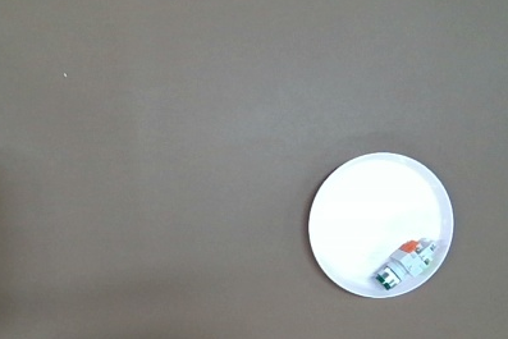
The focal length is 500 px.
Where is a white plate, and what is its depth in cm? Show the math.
Position in the image: (383, 200)
Opposite edges: (309, 215), (451, 235)
Span in the image = √((451 − 309)² + (235 − 215)²) = 143 px
True span ≈ 18.4 cm
Distance = focal length × true span ÷ span in the image = 500 × 18.4 ÷ 143 = 64.3 cm
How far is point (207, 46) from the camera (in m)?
0.622
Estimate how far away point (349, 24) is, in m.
0.620
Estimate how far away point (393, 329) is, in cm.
65.5
